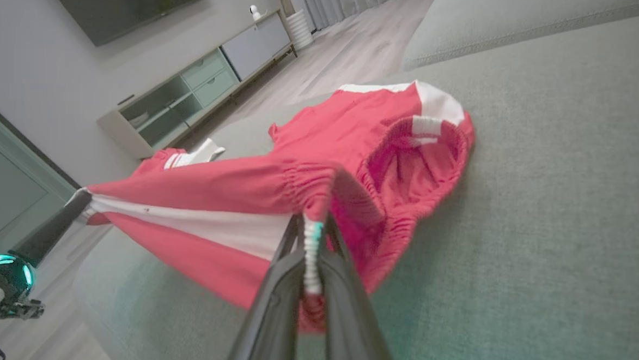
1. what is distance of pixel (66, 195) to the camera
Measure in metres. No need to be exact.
Close to 1.76 m.
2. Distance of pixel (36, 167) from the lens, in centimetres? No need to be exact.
Its depth is about 165 cm.
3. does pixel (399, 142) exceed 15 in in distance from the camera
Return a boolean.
false
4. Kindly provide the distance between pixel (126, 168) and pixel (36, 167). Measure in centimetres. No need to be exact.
Straight line: 52 cm.
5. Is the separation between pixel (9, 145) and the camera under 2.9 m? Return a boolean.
true
